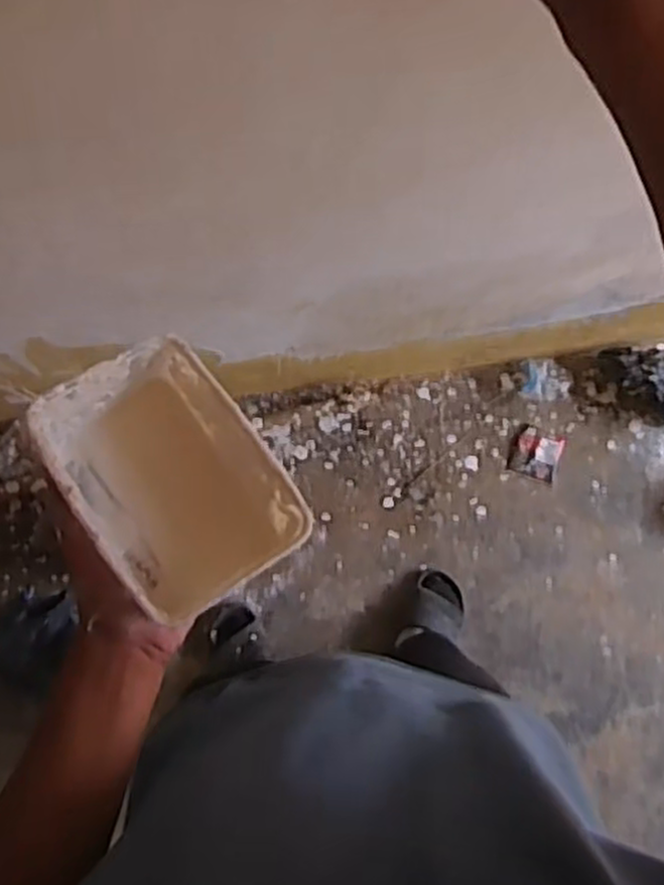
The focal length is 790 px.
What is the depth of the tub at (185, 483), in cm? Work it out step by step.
Edges: (88, 369), (241, 586)
Real size ≈ 17.2 cm
Size in the image = √((241 - 88)² + (586 - 369)²) = 266 px
Depth = focal length · real size / size in the image = 790 · 17.2 / 266 = 51.1 cm
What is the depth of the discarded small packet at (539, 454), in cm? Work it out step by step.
Edges: (509, 444), (560, 462)
Real size ≈ 10.2 cm
Size in the image = √((560 - 509)² + (462 - 444)²) = 54 px
Depth = focal length · real size / size in the image = 790 · 10.2 / 54 = 149.2 cm
